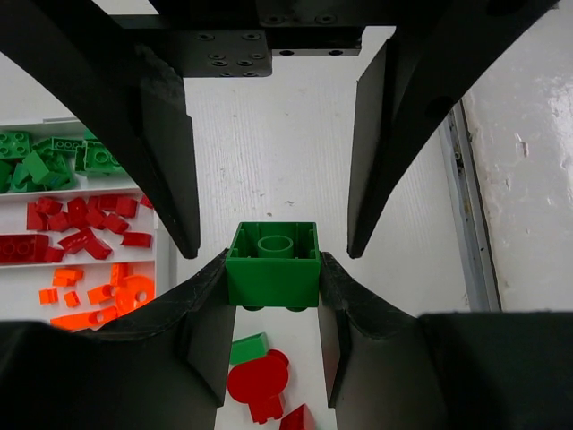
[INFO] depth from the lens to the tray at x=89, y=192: 0.390 m.
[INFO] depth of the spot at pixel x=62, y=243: 0.389 m.
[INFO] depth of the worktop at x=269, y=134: 0.420 m.
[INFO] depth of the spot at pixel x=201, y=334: 0.091 m.
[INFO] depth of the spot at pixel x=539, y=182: 0.391 m.
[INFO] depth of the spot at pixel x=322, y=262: 0.124 m.
